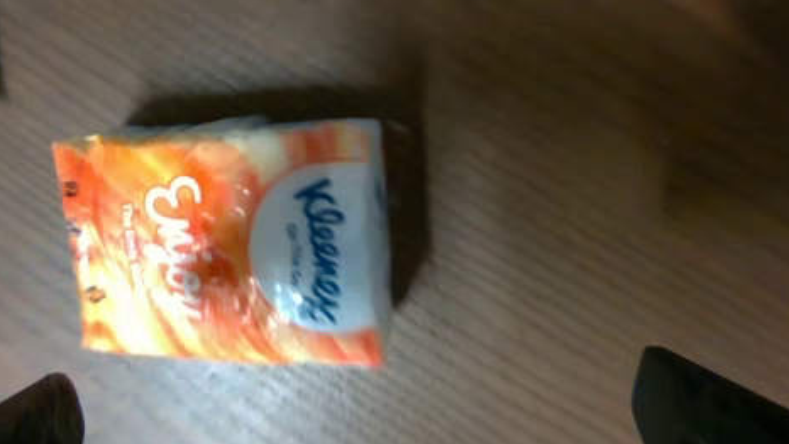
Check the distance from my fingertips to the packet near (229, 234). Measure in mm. 40 mm.
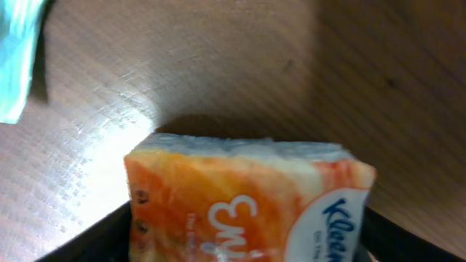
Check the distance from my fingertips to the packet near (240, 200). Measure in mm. 35 mm.
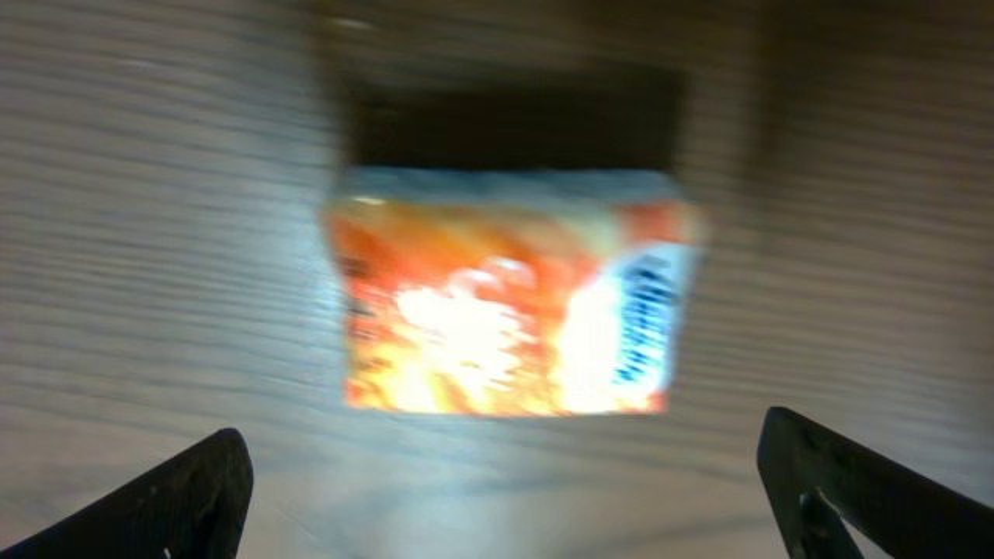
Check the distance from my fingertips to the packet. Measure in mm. 36 mm.
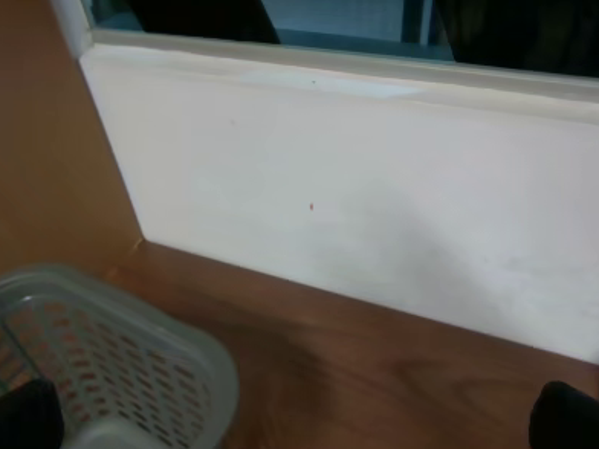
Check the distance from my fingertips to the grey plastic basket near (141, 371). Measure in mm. 449 mm.
